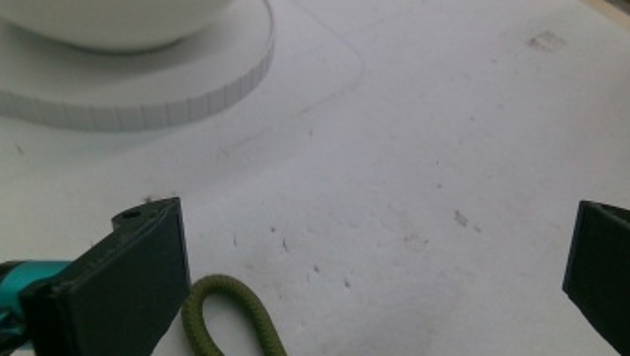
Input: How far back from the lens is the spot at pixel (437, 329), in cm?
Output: around 15.9 centimetres
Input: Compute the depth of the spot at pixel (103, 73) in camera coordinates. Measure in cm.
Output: around 18.7 centimetres
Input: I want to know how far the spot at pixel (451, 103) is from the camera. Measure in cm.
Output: around 25.7 centimetres
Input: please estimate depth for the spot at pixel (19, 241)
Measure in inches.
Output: around 5.8 inches
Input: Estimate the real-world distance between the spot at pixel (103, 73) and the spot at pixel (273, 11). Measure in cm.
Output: around 11.1 centimetres
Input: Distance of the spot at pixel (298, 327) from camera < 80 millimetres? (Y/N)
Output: N
